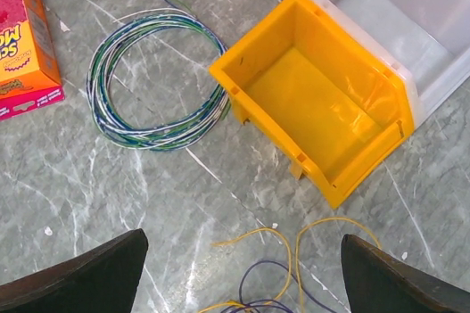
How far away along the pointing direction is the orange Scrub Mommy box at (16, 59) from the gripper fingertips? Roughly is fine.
28 cm
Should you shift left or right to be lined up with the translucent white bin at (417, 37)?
Right
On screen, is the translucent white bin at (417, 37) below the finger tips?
No
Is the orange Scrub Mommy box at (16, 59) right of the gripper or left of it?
Left
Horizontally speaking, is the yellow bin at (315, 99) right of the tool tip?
Yes
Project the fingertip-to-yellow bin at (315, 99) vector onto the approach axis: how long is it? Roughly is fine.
26 cm
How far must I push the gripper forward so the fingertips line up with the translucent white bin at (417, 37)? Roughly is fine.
32 cm
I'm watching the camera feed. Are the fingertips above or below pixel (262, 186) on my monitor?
Below
